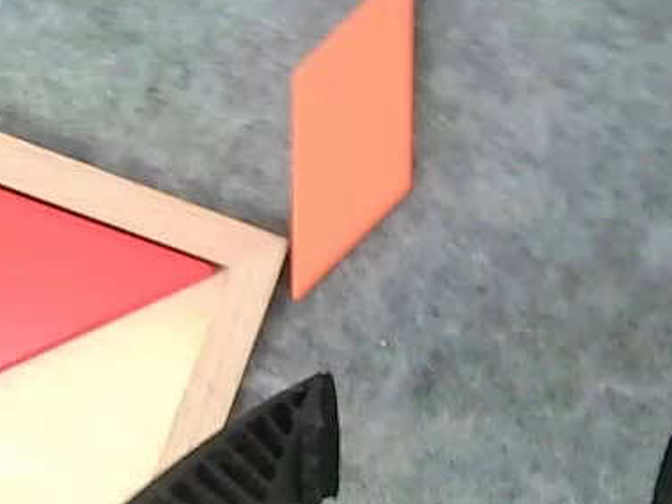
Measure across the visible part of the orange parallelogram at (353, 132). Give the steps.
True span ≈ 2.8 cm
Endpoints: (290, 131), (413, 133)
Apparent span = sqrt((413 - 290)^2 + (133 - 131)^2) = 123 px
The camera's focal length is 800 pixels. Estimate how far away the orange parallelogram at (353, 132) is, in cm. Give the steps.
Depth = focal length * true span / apparent span = 800 * 2.8 / 123 = 18.2 cm
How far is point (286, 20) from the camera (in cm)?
18.1
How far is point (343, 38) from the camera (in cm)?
17.6
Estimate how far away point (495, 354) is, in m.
0.188
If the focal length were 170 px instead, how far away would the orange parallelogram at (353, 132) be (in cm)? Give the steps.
Depth = focal length * true span / apparent span = 170 * 2.8 / 123 = 3.9 cm
